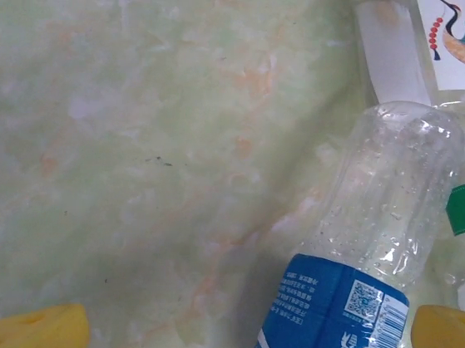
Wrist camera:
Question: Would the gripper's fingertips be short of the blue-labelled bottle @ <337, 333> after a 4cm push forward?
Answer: no

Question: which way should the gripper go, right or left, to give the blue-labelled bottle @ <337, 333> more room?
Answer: left

